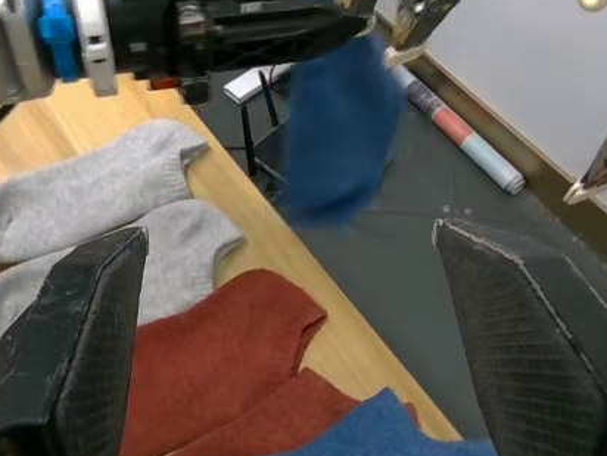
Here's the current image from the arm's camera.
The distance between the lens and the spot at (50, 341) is 3 in.
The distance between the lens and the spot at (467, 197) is 46 in.
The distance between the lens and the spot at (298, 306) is 15 in.
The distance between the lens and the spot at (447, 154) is 48 in.
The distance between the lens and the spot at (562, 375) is 3 in.
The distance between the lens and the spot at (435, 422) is 14 in.
